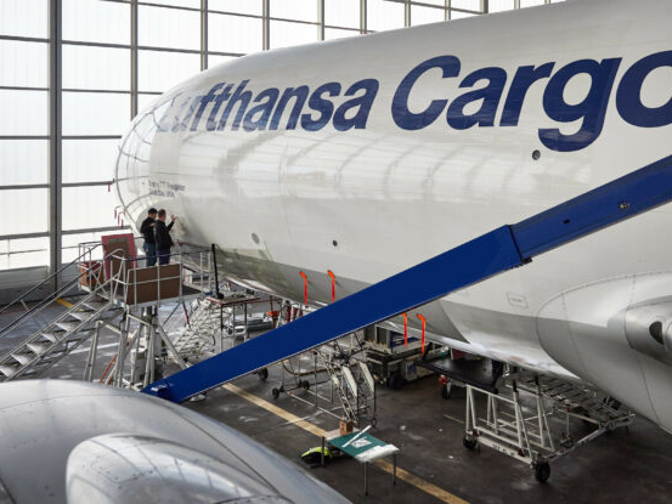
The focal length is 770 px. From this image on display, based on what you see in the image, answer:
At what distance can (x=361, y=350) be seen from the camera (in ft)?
61.6

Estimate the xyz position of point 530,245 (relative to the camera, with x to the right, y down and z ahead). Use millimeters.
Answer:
(1744, -55, 6836)

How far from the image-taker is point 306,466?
51.0ft

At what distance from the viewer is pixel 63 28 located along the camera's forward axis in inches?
1238

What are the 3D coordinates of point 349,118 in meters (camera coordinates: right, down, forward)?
(0.20, -1.94, 11.22)

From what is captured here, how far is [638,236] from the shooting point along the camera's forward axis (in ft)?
25.3

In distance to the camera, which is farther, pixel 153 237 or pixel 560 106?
pixel 153 237

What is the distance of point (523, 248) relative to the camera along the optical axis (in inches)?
272

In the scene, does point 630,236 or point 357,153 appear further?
point 357,153

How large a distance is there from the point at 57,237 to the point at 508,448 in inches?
911

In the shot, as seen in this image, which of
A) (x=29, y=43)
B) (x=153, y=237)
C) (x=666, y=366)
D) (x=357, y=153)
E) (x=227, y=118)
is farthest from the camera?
(x=29, y=43)

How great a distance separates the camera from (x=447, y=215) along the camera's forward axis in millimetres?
9536

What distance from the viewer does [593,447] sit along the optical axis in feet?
53.4

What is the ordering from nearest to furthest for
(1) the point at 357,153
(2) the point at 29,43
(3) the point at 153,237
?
(1) the point at 357,153 → (3) the point at 153,237 → (2) the point at 29,43

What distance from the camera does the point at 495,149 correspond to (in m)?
8.93

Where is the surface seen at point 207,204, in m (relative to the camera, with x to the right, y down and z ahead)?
(-2.47, -0.91, 14.97)

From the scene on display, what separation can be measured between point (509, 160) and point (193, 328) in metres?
16.0

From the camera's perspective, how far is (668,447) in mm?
16241

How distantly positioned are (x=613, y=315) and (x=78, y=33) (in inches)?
1135

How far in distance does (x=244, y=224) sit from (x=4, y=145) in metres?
20.8

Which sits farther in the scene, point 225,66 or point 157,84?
point 157,84

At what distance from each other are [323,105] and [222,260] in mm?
4945

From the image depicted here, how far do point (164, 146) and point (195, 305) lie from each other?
46.6 ft
